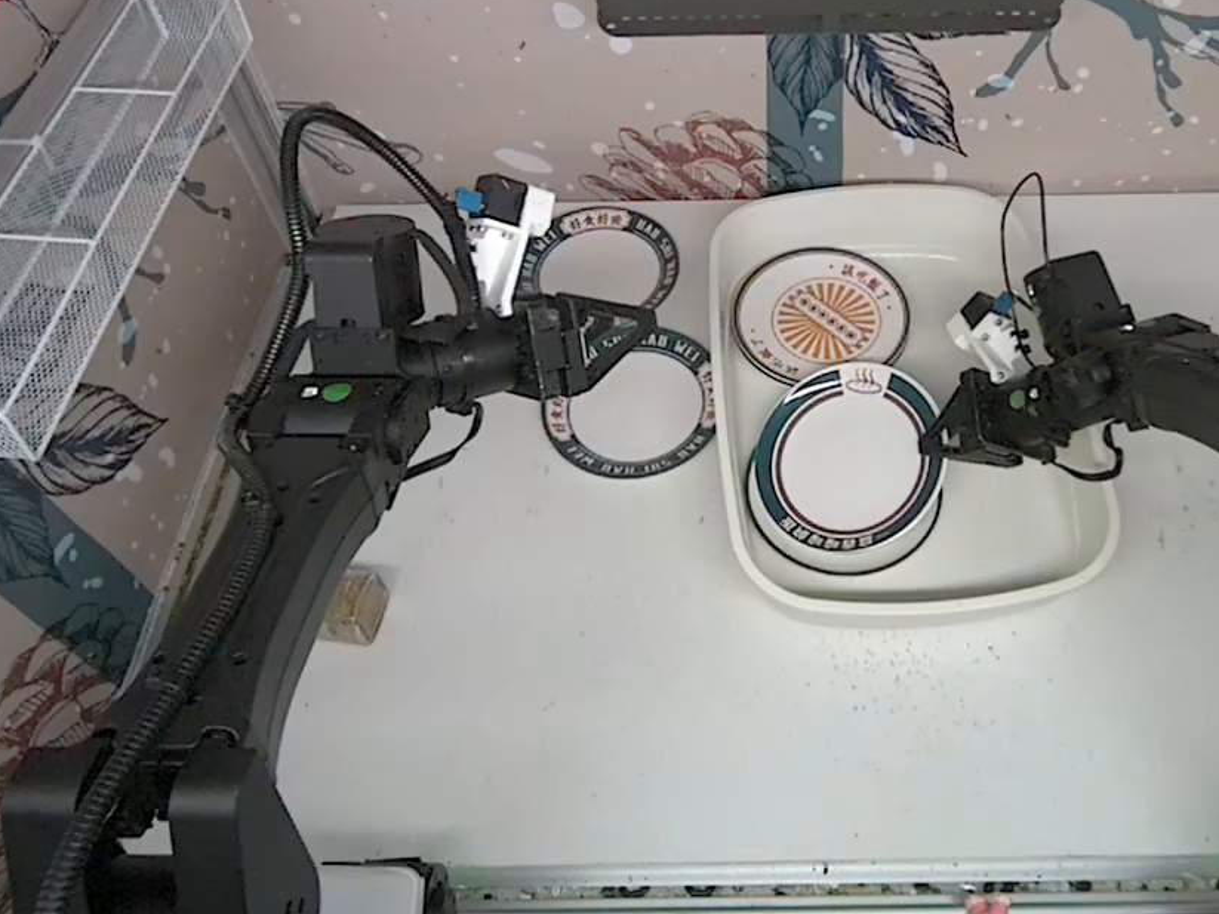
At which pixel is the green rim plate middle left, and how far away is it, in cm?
(648, 417), 108.9 cm
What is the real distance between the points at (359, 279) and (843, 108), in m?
0.68
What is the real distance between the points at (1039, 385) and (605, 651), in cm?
42.7
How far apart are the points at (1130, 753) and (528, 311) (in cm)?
59.1
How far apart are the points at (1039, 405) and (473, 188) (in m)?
0.46
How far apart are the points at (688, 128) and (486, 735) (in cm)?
64.8
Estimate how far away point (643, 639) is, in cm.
91.1
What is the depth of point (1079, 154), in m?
1.23
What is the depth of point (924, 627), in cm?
91.6
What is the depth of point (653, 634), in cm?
91.1
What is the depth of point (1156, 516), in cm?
98.3
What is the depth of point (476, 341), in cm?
68.6
